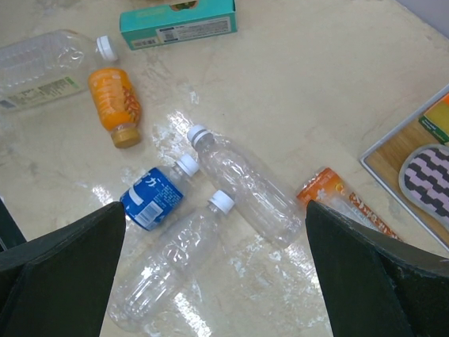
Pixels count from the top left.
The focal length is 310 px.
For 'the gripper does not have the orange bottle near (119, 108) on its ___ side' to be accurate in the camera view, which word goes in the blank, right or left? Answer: right
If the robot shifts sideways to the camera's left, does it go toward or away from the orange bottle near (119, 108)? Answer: toward
